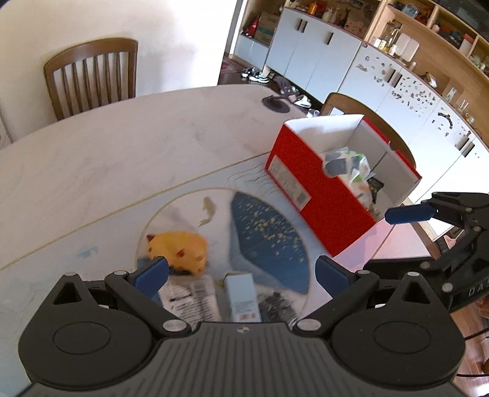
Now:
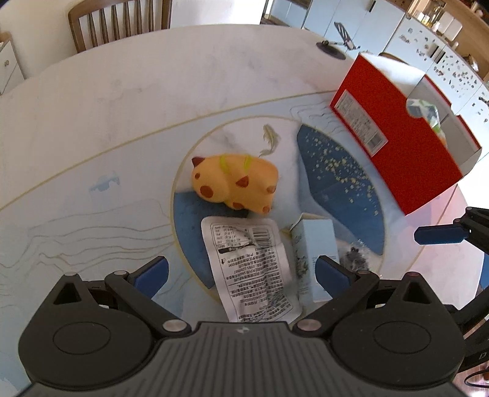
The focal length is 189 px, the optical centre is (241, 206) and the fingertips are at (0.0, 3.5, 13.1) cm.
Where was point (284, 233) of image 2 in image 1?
[218, 284]
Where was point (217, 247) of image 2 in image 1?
[168, 297]
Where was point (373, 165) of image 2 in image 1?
[302, 218]
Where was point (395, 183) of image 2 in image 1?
[321, 231]
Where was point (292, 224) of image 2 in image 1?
[224, 276]
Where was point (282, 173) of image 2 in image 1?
[217, 238]
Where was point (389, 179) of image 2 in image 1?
[316, 227]
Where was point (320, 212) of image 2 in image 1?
[247, 267]
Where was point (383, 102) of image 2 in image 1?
[305, 165]
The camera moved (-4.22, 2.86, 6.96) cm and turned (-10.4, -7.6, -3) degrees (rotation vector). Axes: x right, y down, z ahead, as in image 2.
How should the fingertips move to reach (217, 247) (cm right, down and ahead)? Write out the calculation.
In image 1: (168, 297)
Lens distortion: too large to triangulate
Depth: about 14.0 cm
Right of the camera = (x - centre x) * depth / focal length = (217 - 241) * 14.0 / 189 = -1.8 cm
Down from the camera = (y - centre y) * depth / focal length = (247 - 206) * 14.0 / 189 = 3.0 cm
Offset = (right, down, depth) - fingertips = (-1.8, 3.0, 14.0) - (0.0, 3.5, 13.1) = (-1.8, -0.5, 0.9) cm
Between the fingers? maybe
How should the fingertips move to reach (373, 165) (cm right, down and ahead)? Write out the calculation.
In image 1: (302, 218)
Lens distortion: too large to triangulate
Depth: about 20.7 cm
Right of the camera: about 18.1 cm
Down from the camera: about -5.6 cm
Offset = (right, down, depth) - fingertips = (18.1, -5.6, 20.7) - (0.0, 3.5, 13.1) = (18.1, -9.1, 7.6) cm
Between the fingers? no
